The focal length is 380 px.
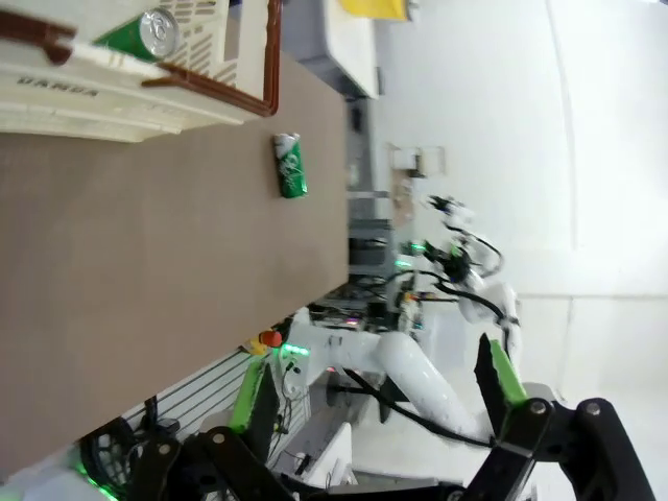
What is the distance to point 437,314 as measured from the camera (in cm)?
307.9

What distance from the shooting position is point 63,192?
0.32 m

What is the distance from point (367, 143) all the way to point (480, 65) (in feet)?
5.56

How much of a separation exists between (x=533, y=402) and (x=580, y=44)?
5030 mm

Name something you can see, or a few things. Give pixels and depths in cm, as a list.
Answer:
- basket (126, 88): 21.5 cm
- table (177, 230): 50.6 cm

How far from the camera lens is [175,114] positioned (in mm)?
306

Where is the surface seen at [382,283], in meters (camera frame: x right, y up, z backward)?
(0.335, -0.115, -2.957)

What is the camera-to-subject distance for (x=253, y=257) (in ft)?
2.29

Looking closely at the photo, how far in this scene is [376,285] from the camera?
3067mm

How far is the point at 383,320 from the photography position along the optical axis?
3.18m

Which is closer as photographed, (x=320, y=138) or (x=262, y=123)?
(x=262, y=123)

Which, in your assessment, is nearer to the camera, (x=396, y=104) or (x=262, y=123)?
(x=262, y=123)

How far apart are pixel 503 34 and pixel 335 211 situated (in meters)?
4.06

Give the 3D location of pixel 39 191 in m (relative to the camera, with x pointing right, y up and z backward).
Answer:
(-0.307, 0.079, -0.292)

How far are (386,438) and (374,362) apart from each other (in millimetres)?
3419

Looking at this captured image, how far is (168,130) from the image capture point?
0.36 m

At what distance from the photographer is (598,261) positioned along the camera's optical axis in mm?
3776

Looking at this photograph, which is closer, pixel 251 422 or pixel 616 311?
pixel 251 422
